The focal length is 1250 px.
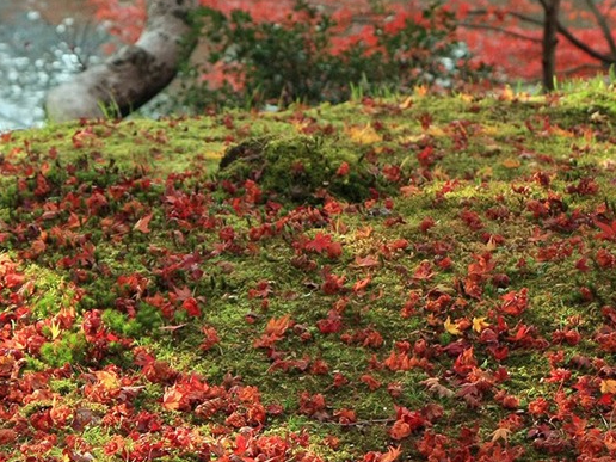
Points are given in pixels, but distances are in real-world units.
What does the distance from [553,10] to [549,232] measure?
6.57 meters

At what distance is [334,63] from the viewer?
9380mm

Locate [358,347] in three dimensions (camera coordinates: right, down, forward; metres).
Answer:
(0.19, 0.46, 4.97)

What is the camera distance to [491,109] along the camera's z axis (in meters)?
7.60

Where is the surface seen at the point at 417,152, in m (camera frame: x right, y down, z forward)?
(0.57, -0.41, 6.75)

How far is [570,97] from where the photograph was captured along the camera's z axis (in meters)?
7.81

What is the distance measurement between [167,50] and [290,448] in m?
7.65

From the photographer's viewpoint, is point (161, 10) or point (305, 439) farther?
point (161, 10)

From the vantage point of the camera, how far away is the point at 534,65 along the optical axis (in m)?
13.2

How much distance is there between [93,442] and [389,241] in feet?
6.16

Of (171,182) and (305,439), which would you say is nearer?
(305,439)

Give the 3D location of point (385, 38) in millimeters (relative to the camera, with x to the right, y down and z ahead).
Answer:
(555, -1417, 9432)

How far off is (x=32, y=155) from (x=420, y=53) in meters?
3.86

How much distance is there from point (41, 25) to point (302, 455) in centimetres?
1497

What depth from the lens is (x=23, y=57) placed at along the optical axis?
16.9 m

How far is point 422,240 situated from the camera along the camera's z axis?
569cm

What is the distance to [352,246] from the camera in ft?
18.6

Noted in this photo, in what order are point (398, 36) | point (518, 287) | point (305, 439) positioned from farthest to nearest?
1. point (398, 36)
2. point (518, 287)
3. point (305, 439)

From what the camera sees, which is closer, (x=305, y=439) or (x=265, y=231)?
(x=305, y=439)

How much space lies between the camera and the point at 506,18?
611 inches

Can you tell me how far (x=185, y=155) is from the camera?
22.6 feet

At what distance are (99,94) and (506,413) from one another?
7175mm

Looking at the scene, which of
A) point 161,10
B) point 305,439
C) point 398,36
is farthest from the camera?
point 161,10
